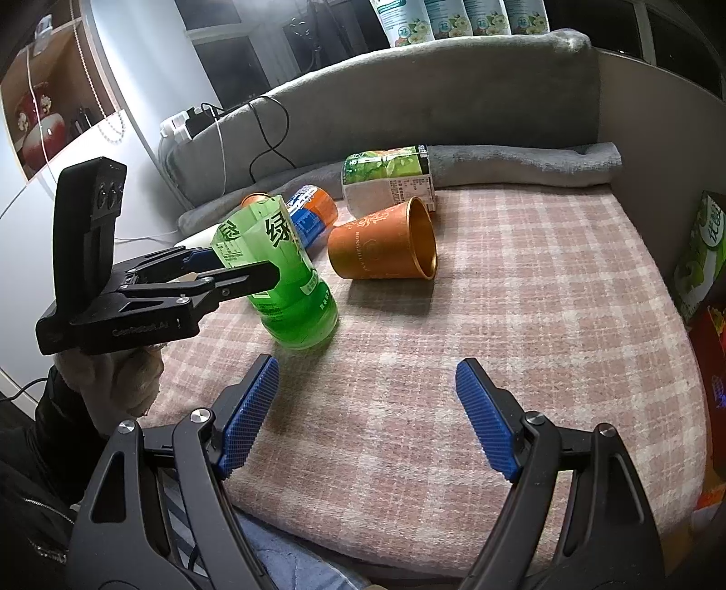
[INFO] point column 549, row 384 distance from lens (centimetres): 15
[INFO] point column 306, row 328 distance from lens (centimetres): 22
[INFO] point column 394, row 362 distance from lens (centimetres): 20
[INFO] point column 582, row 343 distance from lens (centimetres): 16
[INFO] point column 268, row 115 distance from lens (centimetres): 38
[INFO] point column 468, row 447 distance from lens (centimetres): 14
